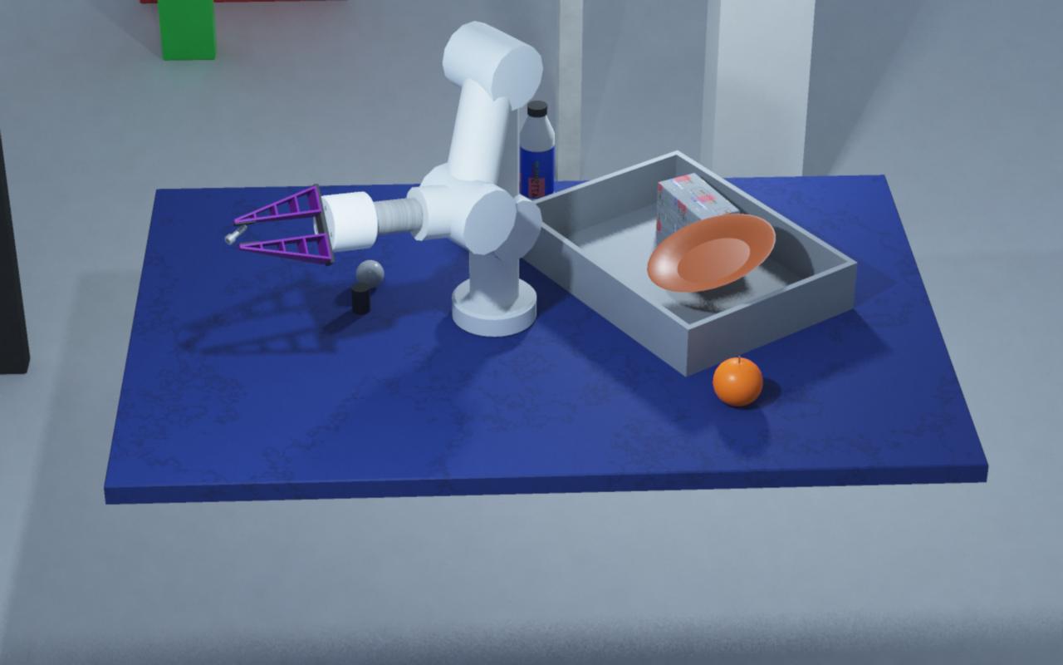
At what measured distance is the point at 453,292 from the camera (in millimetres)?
3345

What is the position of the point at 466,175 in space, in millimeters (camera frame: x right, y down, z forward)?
(-83, -200, 3021)

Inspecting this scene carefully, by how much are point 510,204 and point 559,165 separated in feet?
6.347

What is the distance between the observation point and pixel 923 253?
4757 mm

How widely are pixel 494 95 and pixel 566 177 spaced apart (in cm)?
193.6

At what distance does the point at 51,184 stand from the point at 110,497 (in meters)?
2.137

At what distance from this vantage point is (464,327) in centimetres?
325.2

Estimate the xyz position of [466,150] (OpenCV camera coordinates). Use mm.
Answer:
(-84, -233, 3029)

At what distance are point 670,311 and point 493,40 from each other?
1.617 feet

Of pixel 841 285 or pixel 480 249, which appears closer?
pixel 480 249

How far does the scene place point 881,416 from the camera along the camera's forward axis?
308.9 centimetres

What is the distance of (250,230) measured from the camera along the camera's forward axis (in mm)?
3488

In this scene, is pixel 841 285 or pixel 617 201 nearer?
pixel 841 285

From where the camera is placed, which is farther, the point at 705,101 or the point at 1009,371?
the point at 705,101

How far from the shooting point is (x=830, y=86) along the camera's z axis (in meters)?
5.379

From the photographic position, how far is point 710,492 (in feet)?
13.366

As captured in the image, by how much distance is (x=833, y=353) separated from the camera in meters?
3.215

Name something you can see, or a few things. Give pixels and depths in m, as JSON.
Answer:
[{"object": "plate", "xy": [711, 253], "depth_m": 3.299}, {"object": "ball", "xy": [369, 273], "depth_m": 3.327}]
